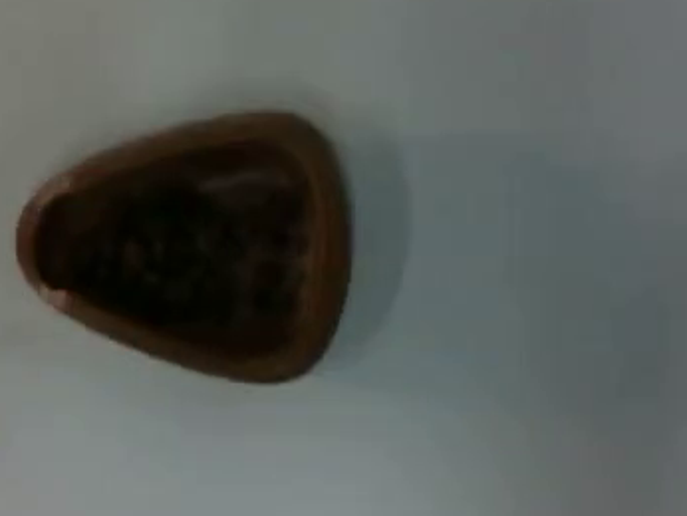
Estimate how far from the lens the spot at x=24, y=348 is. I need it in mm. A rough figure will do. Just the number. Answer: 370
What distance is the spot at x=394, y=161 from the camera at, in mm? A rough figure will do. Just the number. Answer: 371
Estimate how far the spot at x=394, y=161 lies from the spot at x=541, y=112 in the physical scene. I need it in mm. A rough figure will do. Just the number. Answer: 45
